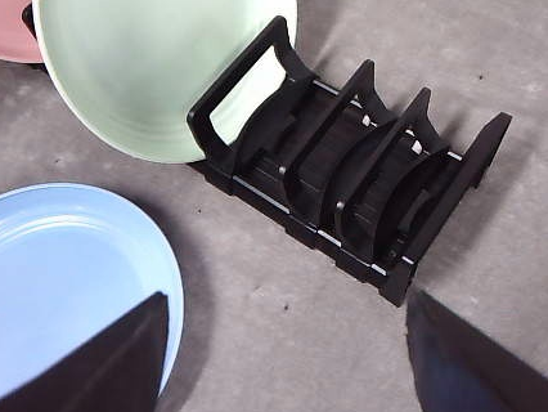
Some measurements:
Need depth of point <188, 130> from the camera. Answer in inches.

16.1 in.

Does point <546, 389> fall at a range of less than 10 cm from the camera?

Yes.

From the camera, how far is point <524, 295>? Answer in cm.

38.2 cm.

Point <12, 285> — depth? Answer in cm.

40.2 cm.

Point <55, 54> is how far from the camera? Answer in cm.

34.0 cm.

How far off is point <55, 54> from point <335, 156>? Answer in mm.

194 mm.

